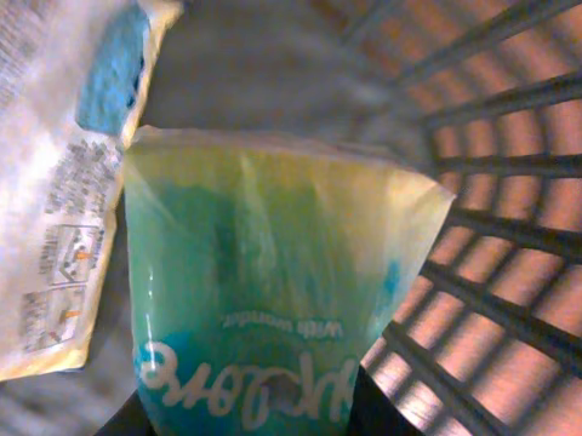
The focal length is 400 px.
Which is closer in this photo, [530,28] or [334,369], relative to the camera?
[334,369]

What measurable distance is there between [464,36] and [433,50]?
19mm

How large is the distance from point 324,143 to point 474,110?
0.076 metres

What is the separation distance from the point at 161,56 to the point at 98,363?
18.1 centimetres

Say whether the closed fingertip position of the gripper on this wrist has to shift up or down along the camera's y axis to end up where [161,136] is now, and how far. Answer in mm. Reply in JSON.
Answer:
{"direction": "up", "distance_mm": 78}

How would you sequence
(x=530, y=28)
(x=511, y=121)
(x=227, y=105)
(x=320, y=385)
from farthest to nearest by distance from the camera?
(x=227, y=105), (x=511, y=121), (x=530, y=28), (x=320, y=385)

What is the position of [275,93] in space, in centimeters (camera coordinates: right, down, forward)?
(-0.9, -6.8, 21.5)

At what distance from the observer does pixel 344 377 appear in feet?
0.214

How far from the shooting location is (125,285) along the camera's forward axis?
0.725 feet

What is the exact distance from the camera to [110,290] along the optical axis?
8.67 inches

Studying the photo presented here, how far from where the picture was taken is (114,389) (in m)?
0.232

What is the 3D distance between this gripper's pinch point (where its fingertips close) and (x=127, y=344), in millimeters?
167

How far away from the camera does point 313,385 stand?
6.4cm

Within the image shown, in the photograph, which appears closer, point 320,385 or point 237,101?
point 320,385

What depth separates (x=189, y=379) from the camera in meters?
0.061

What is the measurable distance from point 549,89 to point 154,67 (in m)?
0.176

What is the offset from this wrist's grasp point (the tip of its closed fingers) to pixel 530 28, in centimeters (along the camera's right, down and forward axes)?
(8.7, -9.6, 4.0)

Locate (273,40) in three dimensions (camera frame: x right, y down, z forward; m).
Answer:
(-0.010, -0.094, 0.209)

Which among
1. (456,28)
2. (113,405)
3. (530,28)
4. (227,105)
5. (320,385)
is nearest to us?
(320,385)

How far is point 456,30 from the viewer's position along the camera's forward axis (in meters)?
0.156

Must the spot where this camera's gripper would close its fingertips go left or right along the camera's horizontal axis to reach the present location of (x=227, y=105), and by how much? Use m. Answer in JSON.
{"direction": "left", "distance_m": 0.026}

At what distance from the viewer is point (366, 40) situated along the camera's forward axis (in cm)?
20.0

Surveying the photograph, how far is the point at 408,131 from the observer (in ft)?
0.755

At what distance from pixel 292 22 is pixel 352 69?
0.132 feet

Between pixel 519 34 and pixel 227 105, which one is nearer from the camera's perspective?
pixel 519 34

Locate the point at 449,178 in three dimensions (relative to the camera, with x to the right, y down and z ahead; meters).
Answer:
(0.086, -0.021, 0.222)

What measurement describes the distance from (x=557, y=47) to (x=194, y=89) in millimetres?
157
